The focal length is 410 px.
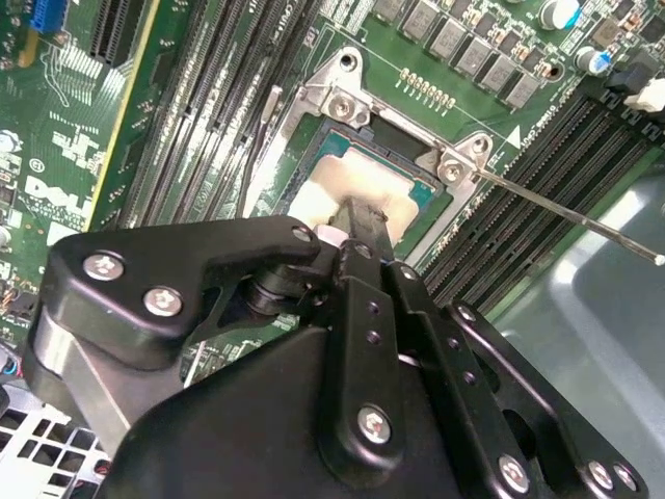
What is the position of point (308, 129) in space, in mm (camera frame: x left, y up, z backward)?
(8, 42, -147)

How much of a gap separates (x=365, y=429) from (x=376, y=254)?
0.235 feet

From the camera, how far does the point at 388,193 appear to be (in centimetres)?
15.2

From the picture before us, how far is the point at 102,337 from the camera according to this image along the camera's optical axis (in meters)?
0.06

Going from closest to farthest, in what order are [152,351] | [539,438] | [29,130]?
[152,351]
[539,438]
[29,130]

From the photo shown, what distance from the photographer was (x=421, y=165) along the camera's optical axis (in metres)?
0.15

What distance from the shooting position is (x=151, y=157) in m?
0.15

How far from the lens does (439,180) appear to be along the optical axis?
15.5 cm

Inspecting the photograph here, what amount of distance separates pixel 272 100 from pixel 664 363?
0.501 feet

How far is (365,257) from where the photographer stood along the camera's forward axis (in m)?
0.12

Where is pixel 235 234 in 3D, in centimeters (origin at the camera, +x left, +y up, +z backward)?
(2.2, 0.3, -9.7)

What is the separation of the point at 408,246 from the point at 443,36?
8.0 cm

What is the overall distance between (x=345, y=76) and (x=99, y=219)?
9.5 centimetres

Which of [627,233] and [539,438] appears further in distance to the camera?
[627,233]

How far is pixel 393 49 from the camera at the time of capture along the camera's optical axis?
5.27 inches

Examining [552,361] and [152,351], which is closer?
[152,351]

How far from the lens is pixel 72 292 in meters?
0.06

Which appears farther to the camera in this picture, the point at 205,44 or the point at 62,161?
the point at 62,161

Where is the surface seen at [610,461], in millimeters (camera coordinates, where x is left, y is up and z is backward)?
(-59, -45, -86)

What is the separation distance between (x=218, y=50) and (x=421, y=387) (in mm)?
118

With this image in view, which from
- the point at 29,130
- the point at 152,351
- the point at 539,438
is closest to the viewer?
the point at 152,351

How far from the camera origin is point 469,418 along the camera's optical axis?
73mm

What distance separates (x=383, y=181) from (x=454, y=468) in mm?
101
